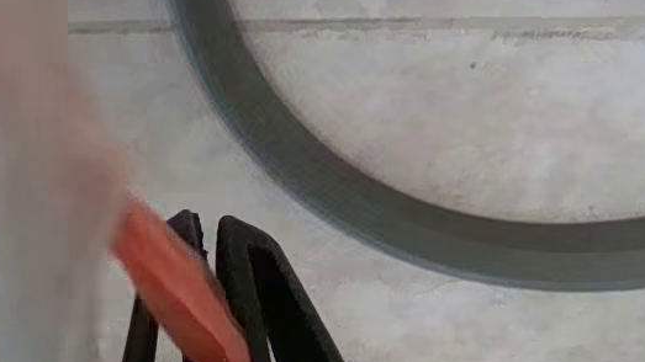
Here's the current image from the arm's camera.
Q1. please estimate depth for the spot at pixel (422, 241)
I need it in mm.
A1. I'd estimate 292 mm.

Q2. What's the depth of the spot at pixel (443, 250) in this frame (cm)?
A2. It's 29.4 cm away.

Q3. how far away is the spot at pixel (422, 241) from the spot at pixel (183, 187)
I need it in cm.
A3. Looks like 8.6 cm.

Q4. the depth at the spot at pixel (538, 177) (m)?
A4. Close to 0.287 m.

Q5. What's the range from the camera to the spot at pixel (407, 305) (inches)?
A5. 12.5 in, roughly.

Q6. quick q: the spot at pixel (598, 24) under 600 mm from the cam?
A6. Yes

